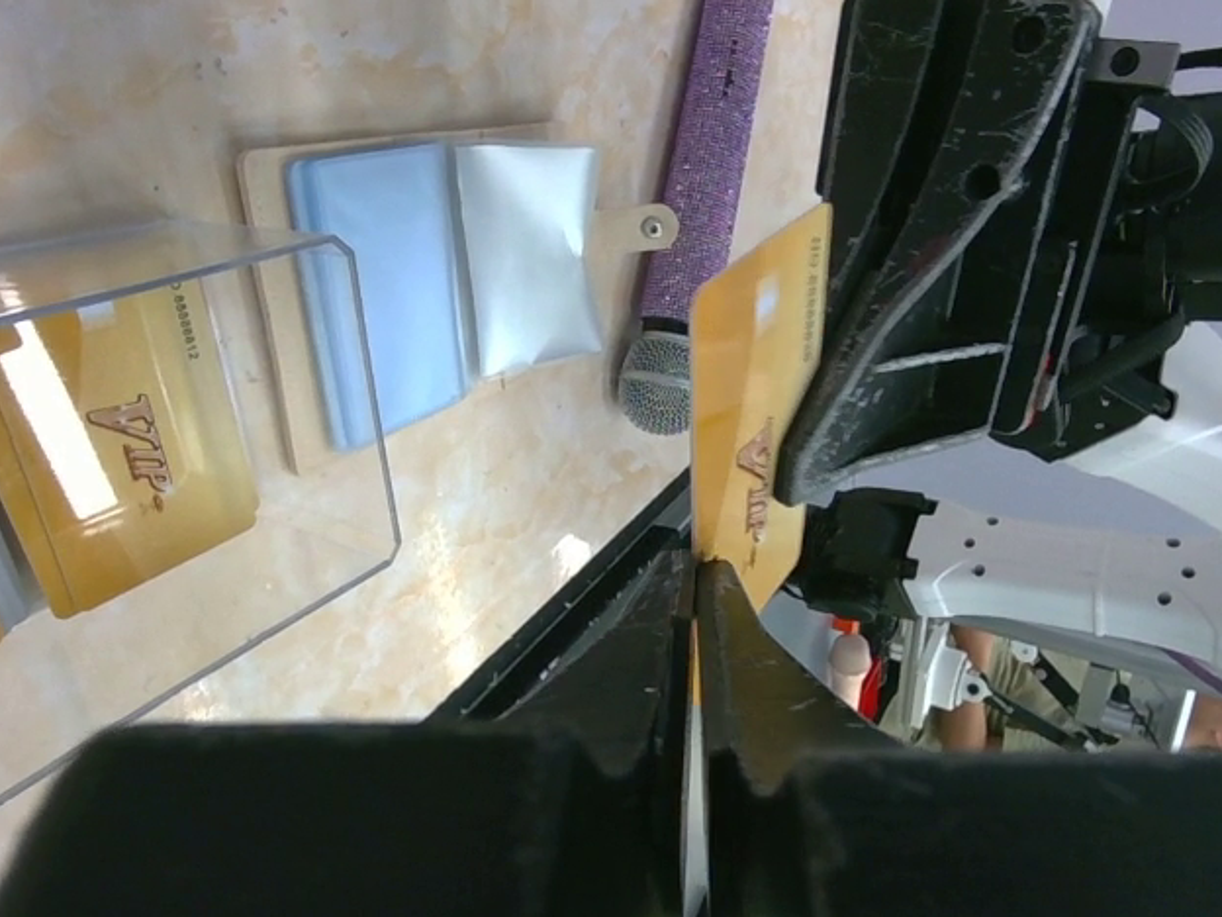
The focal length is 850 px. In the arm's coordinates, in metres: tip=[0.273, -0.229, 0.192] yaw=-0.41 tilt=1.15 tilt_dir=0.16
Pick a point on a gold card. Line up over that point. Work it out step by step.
Gold card: pixel (87, 386)
Going straight down, the gripper lands at: (136, 440)
Offset right in the picture: about -0.008 m
Offset up in the picture: about 0.016 m
Picture right, in the arm's axes = (cos(yaw), sin(yaw)) = (cos(-0.41), sin(-0.41)) = (0.917, -0.399)
Picture up, in the arm's axes = (-sin(yaw), cos(yaw)) = (0.399, 0.917)
Move = offset right * picture right + offset up * picture up = -0.008 * (0.917, -0.399) + 0.016 * (0.399, 0.917) = (-0.001, 0.018) m
Goal = tip + move = (0.273, -0.229) + (-0.001, 0.018) = (0.272, -0.211) m
Distance to move = sqrt((-0.001)^2 + 0.018^2) = 0.018 m
Lined up to begin with (within 0.02 m)? 0.018 < 0.02, so yes
